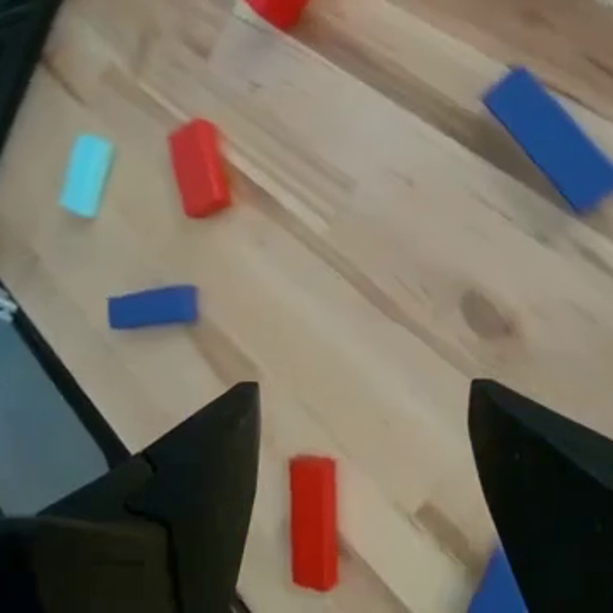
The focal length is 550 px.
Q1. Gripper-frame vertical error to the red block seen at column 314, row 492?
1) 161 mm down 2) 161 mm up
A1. 1)

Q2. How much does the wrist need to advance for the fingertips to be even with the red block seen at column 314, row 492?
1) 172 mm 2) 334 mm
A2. 1)

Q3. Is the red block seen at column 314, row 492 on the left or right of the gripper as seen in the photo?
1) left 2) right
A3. 1)

